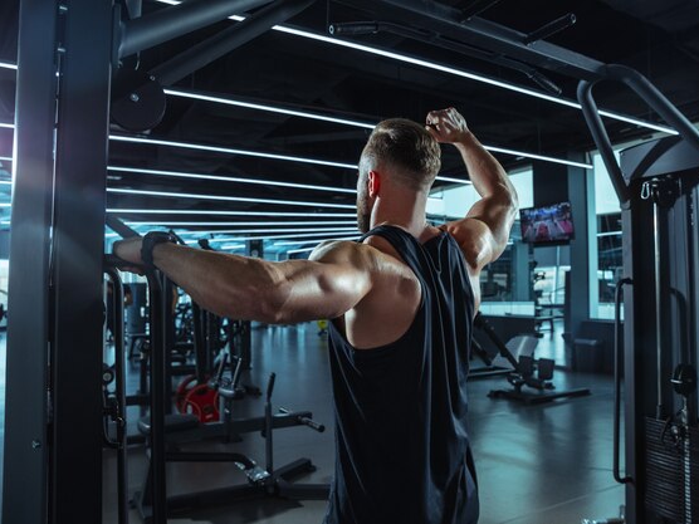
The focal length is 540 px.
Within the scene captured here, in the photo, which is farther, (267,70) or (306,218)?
(306,218)

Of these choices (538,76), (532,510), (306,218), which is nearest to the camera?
(538,76)

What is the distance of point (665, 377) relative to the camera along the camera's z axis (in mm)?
2375

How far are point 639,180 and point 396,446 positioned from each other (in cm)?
212

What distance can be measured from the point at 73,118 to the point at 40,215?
6.1 inches

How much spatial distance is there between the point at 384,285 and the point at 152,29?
0.64m

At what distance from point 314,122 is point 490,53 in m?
5.16

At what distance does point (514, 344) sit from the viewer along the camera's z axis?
5.98 m

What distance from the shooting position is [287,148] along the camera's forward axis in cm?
740

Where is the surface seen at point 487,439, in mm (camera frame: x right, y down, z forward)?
(1026, 1322, 4046)

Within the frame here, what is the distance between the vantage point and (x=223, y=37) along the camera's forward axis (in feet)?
4.26

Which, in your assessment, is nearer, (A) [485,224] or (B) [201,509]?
(A) [485,224]

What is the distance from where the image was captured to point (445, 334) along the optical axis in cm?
102

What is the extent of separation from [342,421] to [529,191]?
31.2 ft

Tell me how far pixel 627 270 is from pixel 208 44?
2124 mm

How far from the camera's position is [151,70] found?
3.64 feet

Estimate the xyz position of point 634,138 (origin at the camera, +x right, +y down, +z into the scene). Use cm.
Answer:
(369, -160, 704)

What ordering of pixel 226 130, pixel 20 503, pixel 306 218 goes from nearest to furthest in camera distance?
pixel 20 503
pixel 226 130
pixel 306 218

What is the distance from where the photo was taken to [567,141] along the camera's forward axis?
7.28m

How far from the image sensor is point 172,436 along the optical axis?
3.19 meters

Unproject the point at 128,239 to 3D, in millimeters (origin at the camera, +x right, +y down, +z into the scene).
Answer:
(-340, -35, 833)

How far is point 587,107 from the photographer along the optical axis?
2300mm
